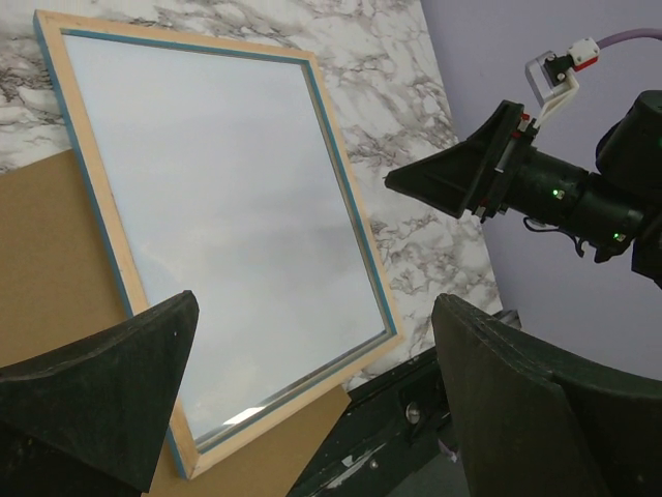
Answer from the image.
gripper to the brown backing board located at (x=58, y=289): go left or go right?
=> left
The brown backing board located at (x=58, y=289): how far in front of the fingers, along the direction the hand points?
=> ~114 millimeters
